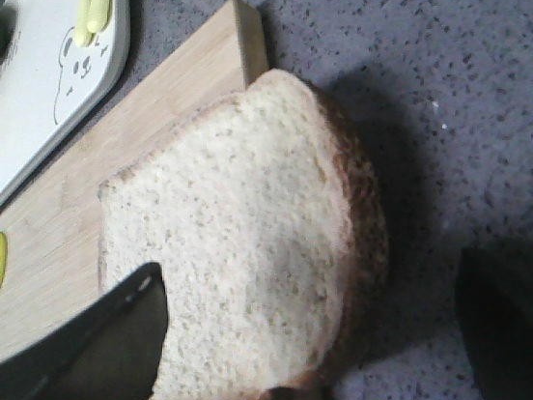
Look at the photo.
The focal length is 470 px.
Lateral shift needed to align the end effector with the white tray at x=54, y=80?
21.7 centimetres left
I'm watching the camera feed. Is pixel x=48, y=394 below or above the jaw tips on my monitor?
below
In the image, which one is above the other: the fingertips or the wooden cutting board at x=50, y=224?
the wooden cutting board at x=50, y=224
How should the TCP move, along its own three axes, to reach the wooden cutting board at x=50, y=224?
16.6 centimetres left; 7.4 centimetres down; 17.2 centimetres forward
